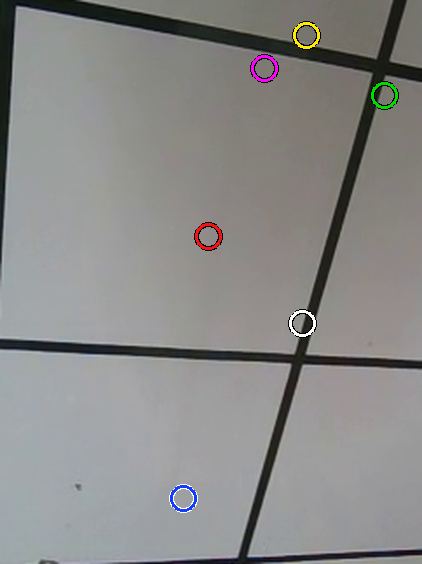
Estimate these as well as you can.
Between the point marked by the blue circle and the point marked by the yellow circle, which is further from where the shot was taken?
The point marked by the blue circle.
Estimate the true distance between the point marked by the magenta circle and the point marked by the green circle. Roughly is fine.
37 mm.
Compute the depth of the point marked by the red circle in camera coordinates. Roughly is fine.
209 mm.
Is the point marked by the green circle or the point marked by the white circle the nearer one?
The point marked by the green circle.
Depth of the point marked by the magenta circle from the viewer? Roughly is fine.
188 mm.
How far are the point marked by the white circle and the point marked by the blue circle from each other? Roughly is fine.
83 mm.
